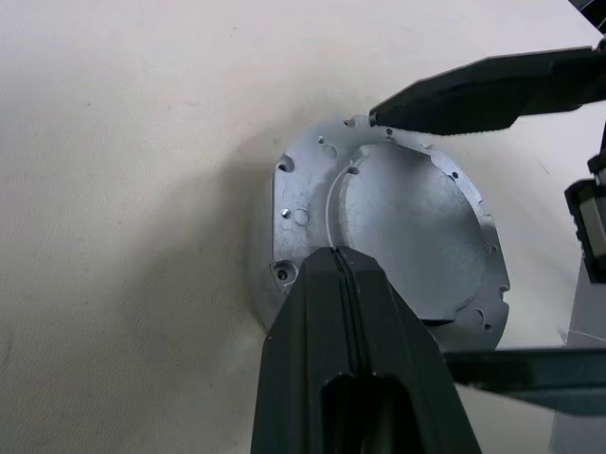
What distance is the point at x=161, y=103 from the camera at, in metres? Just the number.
0.129
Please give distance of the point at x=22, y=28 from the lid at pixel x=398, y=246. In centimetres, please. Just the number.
13.5
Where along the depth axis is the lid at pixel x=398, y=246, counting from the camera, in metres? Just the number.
0.114
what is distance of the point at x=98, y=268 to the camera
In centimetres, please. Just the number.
10.1
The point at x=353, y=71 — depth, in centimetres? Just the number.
18.6
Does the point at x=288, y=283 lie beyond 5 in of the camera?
no
